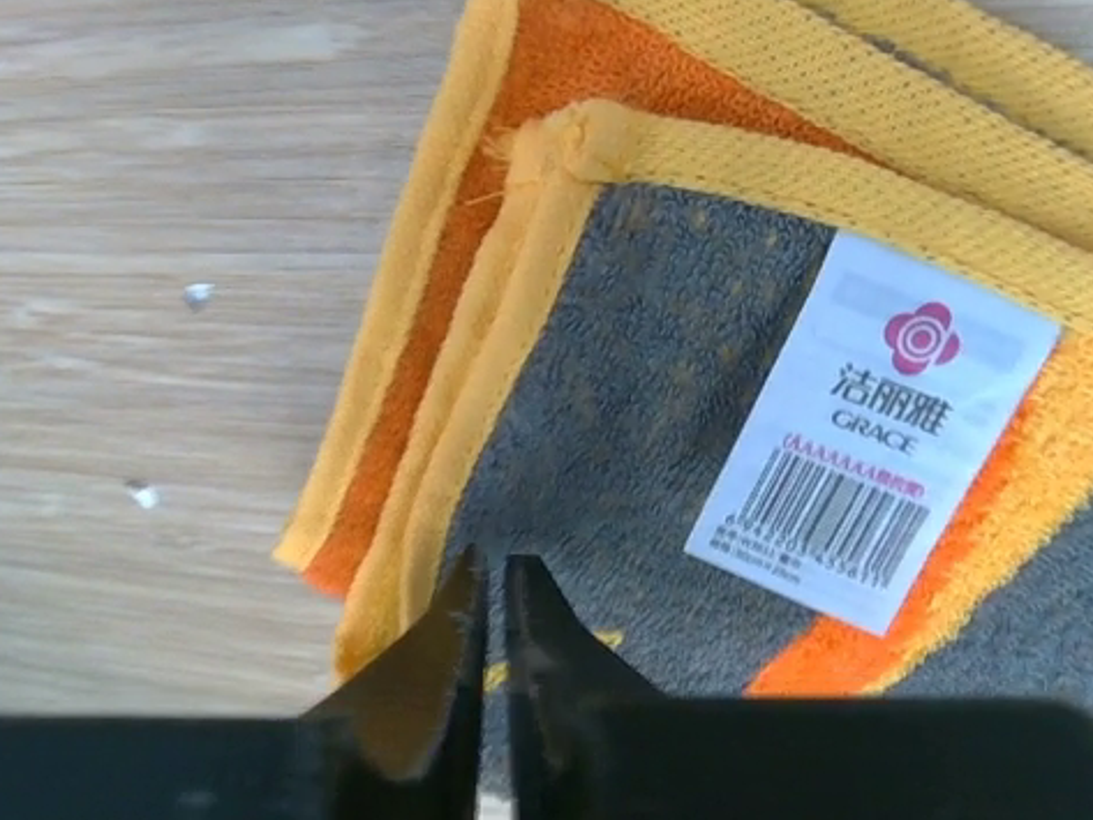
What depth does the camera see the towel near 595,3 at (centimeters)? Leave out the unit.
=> 11.1
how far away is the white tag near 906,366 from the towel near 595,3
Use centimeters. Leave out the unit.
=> 6.0
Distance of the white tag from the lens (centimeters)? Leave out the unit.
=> 11.5
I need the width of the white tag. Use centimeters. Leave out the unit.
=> 3.1
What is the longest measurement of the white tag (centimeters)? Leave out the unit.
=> 4.8
